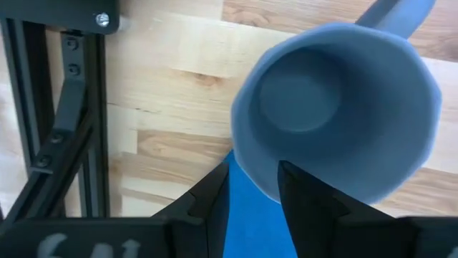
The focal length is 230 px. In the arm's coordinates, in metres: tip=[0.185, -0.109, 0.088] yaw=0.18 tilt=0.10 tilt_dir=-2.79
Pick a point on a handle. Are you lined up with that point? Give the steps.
Handle: at (395, 16)
Where the gripper would land: (254, 112)
Gap right in the image: about 0.057 m
Gap up in the image: about 0.067 m
Image right, in the arm's axes = (cos(yaw), sin(yaw)) = (cos(0.18), sin(0.18)) = (0.984, 0.179)
Image up, in the arm's axes = (-sin(yaw), cos(yaw)) = (-0.179, 0.984)
Move = gap right * image right + gap up * image up = 0.057 * (0.984, 0.179) + 0.067 * (-0.179, 0.984) = (0.044, 0.076) m
New position = tip + move = (0.185, -0.109) + (0.044, 0.076) = (0.229, -0.033) m
Length of the move = sqrt(0.044^2 + 0.076^2) = 0.088 m
Lined up (within 0.02 m)? 0.088 >= 0.02, so no
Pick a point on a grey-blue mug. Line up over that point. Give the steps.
Grey-blue mug: at (336, 106)
Where the gripper would land: (254, 112)
Gap right in the image: about 0.062 m
Gap up in the image: about 0.012 m
Image right, in the arm's axes = (cos(yaw), sin(yaw)) = (cos(0.18), sin(0.18)) = (0.984, 0.179)
Image up, in the arm's axes = (-sin(yaw), cos(yaw)) = (-0.179, 0.984)
Move = gap right * image right + gap up * image up = 0.062 * (0.984, 0.179) + 0.012 * (-0.179, 0.984) = (0.059, 0.023) m
New position = tip + move = (0.185, -0.109) + (0.059, 0.023) = (0.244, -0.086) m
Length of the move = sqrt(0.059^2 + 0.023^2) = 0.063 m
Lined up before moving (within 0.02 m)? 0.063 >= 0.02, so no
